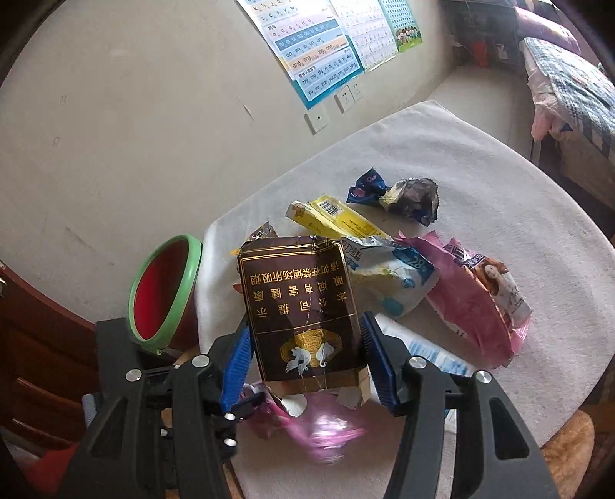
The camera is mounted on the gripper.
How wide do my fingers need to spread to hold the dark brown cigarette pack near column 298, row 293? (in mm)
47 mm.
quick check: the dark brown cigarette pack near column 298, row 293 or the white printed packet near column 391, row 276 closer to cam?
The dark brown cigarette pack.
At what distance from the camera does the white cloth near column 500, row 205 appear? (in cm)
21.0 cm.
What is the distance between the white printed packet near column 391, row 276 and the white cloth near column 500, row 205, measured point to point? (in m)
0.183 m.
